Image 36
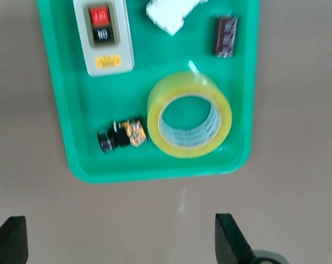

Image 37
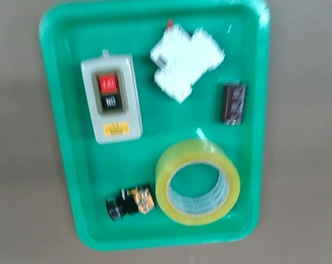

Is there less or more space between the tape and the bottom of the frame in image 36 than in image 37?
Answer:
more
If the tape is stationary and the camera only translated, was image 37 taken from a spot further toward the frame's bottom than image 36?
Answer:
no
